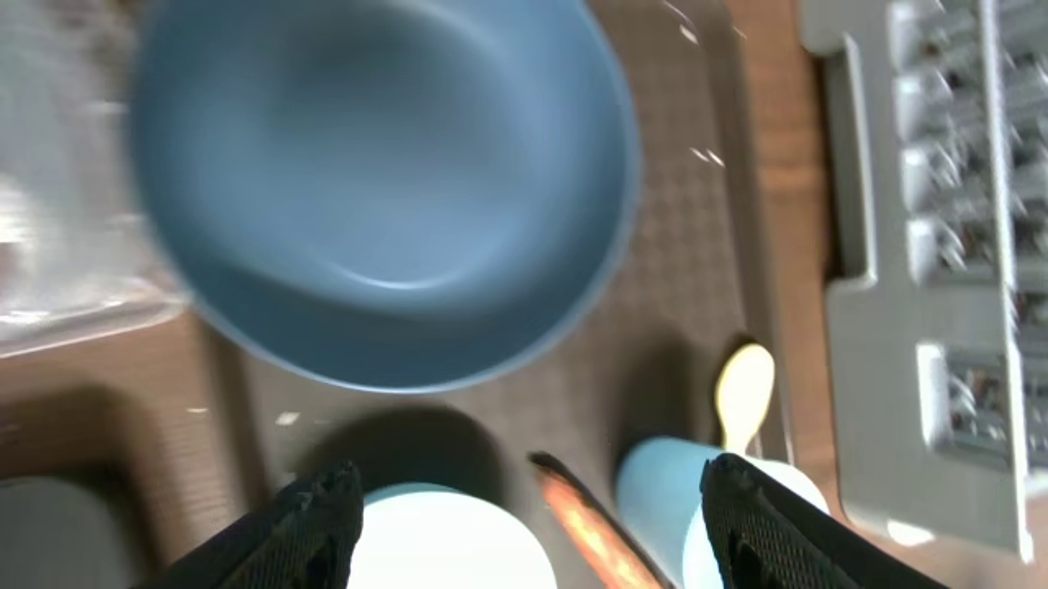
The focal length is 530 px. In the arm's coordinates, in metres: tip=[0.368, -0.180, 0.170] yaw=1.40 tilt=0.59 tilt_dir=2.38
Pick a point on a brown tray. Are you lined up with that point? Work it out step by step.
Brown tray: at (613, 391)
Spot straight below the gripper: (415, 384)
Offset right in the image: about 0.117 m
Offset up in the image: about -0.015 m
Image right, in the arm's axes = (cos(yaw), sin(yaw)) = (cos(1.40), sin(1.40)) = (0.170, 0.985)
Image up, in the arm's axes = (-sin(yaw), cos(yaw)) = (-0.985, 0.170)
Move = offset right * image right + offset up * image up = 0.117 * (0.170, 0.985) + (-0.015) * (-0.985, 0.170) = (0.035, 0.113) m
Goal = tip + move = (0.368, -0.180) + (0.035, 0.113) = (0.403, -0.067) m
Length of the move = sqrt(0.035^2 + 0.113^2) = 0.118 m
Lined up (within 0.02 m)? 0.118 >= 0.02, so no
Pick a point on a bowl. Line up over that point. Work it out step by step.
Bowl: at (383, 144)
Spot straight below the gripper: (415, 384)
Offset right in the image: about -0.010 m
Offset up in the image: about 0.109 m
Image right, in the arm's axes = (cos(yaw), sin(yaw)) = (cos(1.40), sin(1.40)) = (0.170, 0.985)
Image up, in the arm's axes = (-sin(yaw), cos(yaw)) = (-0.985, 0.170)
Move = offset right * image right + offset up * image up = -0.010 * (0.170, 0.985) + 0.109 * (-0.985, 0.170) = (-0.109, 0.009) m
Goal = tip + move = (0.368, -0.180) + (-0.109, 0.009) = (0.259, -0.171) m
Length of the move = sqrt((-0.109)^2 + 0.009^2) = 0.109 m
Already lined up (within 0.02 m)? 0.109 >= 0.02, so no
